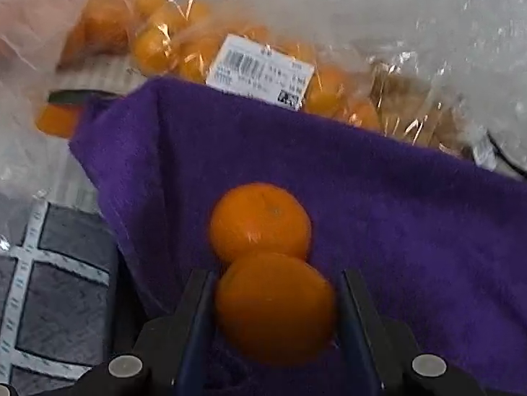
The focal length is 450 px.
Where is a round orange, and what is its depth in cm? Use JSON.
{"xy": [276, 311], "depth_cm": 10.6}
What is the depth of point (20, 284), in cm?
13.1
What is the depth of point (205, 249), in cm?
17.6
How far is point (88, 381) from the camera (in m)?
0.071
